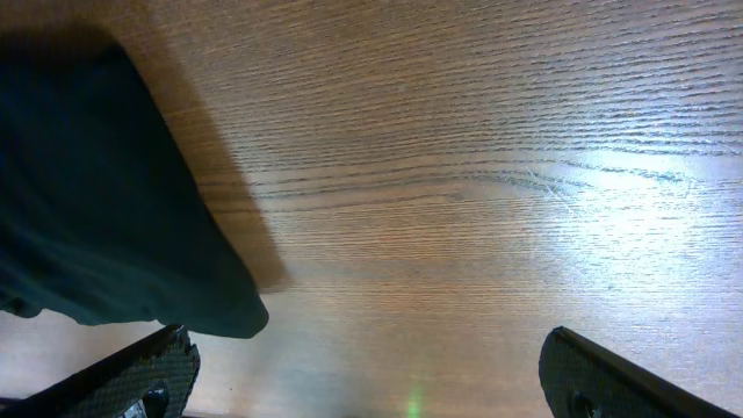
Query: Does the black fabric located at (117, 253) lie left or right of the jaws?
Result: left
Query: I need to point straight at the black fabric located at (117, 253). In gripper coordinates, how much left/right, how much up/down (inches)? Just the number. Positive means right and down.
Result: [-5.9, 1.8]
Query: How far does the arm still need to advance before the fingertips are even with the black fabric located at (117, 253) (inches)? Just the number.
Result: 4.6
